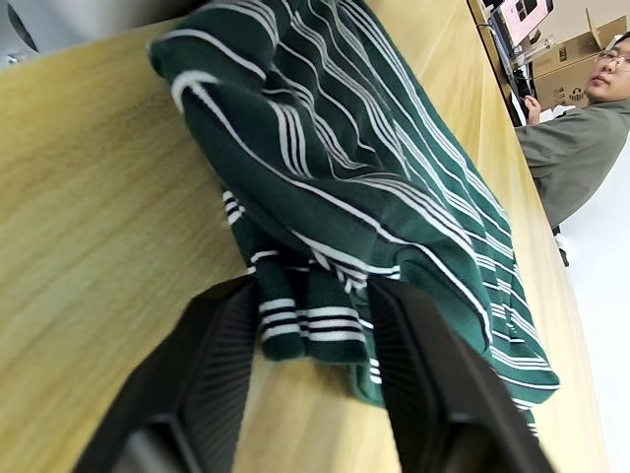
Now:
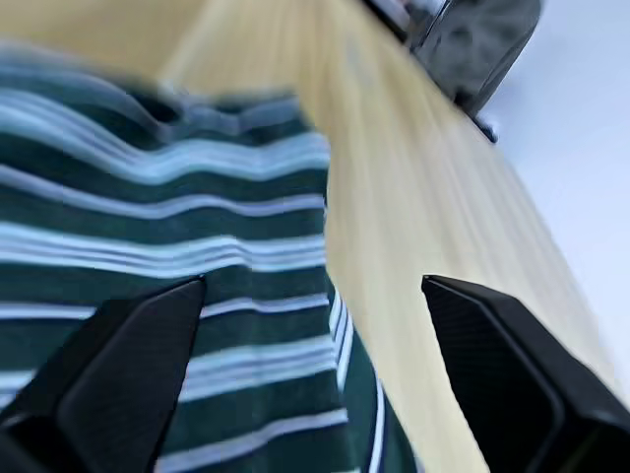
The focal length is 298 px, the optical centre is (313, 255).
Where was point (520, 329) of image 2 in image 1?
on the gripper
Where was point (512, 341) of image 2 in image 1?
on the gripper
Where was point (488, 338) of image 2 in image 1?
on the gripper
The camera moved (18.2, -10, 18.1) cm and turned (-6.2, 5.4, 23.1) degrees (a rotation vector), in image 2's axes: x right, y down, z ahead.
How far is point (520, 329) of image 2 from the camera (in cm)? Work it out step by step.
Match in image 1: it moves with the camera, so can't triangulate
Depth by eye ≈ 6.1 cm
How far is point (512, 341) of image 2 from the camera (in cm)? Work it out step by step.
Match in image 1: it moves with the camera, so can't triangulate
Depth by eye ≈ 5.9 cm
